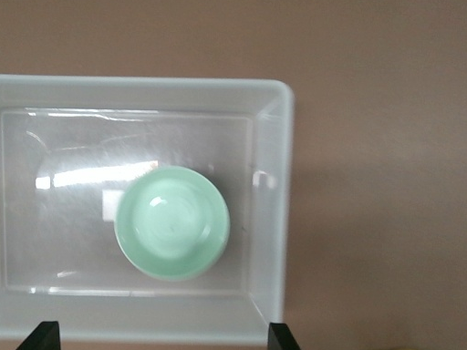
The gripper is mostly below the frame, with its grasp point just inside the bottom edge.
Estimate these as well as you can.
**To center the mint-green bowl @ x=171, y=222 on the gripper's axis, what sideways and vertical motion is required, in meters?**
0.007 m left, 0.026 m up

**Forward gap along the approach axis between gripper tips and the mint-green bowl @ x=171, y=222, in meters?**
0.255 m

